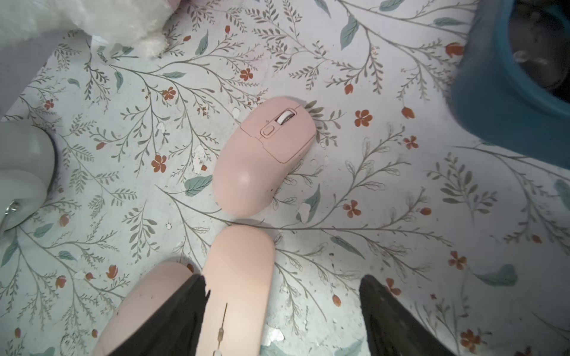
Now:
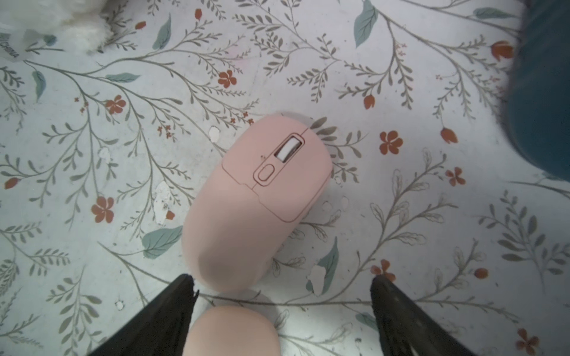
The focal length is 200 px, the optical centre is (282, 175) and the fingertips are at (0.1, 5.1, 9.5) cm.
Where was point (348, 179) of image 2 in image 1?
[330, 144]
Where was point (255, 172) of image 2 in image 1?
[261, 130]
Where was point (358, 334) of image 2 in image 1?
[331, 250]
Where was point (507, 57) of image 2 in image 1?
[458, 55]
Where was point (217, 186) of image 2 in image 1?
[236, 139]
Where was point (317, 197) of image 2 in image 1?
[304, 149]
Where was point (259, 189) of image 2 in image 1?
[263, 139]
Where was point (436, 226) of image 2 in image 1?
[394, 177]
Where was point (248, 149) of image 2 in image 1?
[257, 117]
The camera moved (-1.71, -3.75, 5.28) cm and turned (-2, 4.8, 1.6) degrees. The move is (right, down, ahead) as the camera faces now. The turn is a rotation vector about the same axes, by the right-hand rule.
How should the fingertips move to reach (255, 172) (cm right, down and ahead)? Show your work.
Match in image 1: (261, 130)
Lens distortion: small, but non-square pixels can throw off triangulation
Estimated depth ≈ 10.6 cm
Right of the camera = (x - centre x) · depth / focal length = (255 - 282) · 10.6 / 200 = -1.4 cm
Down from the camera = (y - centre y) · depth / focal length = (172 - 175) · 10.6 / 200 = -0.2 cm
From the fingertips = (right, down, depth) - fingertips = (-1.4, -0.2, 10.6) - (0.1, 5.1, 9.5) = (-1.5, -5.3, 1.1) cm
Between the fingers? no
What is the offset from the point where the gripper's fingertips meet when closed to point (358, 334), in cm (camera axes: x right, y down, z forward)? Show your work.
Match in image 1: (331, 250)
Lens distortion: small
Corrected for the turn = (331, 250) rotated by (2, -4.8, -1.6) degrees = (315, 240)
Parallax in y = 240 - 334 = -94 px
Pixels from centre = 240 - 175 = 65 px
Depth = (focal length · move down - pixels from centre · move ahead) / parallax = (200 · (-3.75) - 65 · 5.28) / (-94) = (-750 - 343.2) / (-94) = -1093.2 / (-94) = 11.6 cm
Right of the camera ≈ 4.4 cm
Down from the camera ≈ 8.7 cm
From the fingertips = (right, down, depth) - fingertips = (4.4, 8.7, 11.6) - (0.1, 5.1, 9.5) = (4.3, 3.6, 2.1) cm
Between the fingers? no
